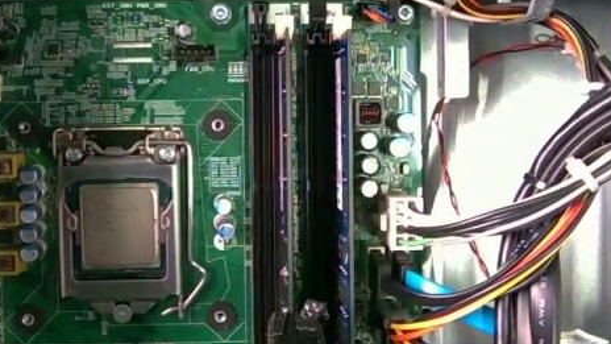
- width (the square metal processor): 1 in
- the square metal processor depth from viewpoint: 8 in
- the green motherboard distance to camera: 8 in
